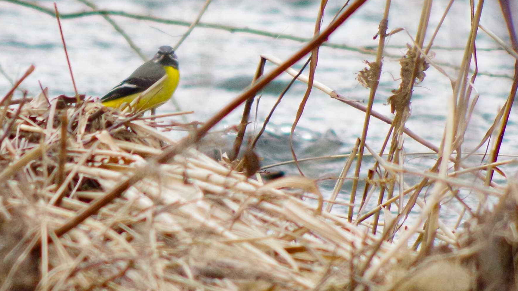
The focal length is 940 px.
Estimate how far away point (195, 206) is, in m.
0.50
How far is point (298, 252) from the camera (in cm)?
49.6
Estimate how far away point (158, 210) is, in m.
0.49
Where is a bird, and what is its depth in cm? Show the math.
Location: (146, 82)
Endpoints: (108, 107), (178, 61)
Size in the image = sqrt((178 - 108)^2 + (107 - 61)^2) = 84 px
Real size: about 8.7 cm
Distance = focal length * real size / size in the image = 940 * 8.7 / 84 = 97.4 cm
